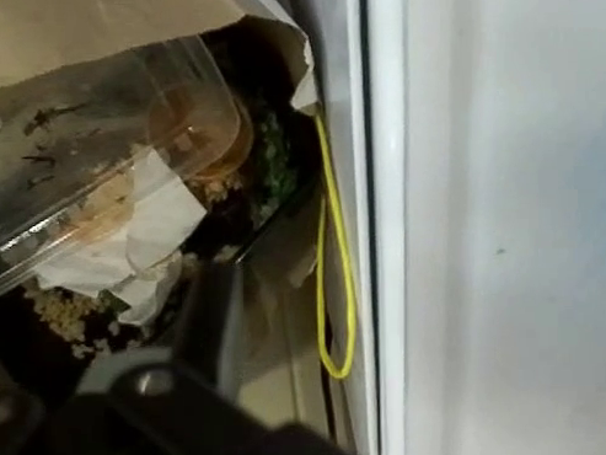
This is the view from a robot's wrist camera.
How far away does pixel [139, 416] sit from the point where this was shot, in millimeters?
109 mm
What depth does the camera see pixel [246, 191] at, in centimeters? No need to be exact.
53 cm
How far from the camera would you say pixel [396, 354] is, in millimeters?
319 mm
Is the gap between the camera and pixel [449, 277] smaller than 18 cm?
No
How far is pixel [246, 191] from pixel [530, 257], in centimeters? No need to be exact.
27 cm
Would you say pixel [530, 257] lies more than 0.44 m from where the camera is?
No
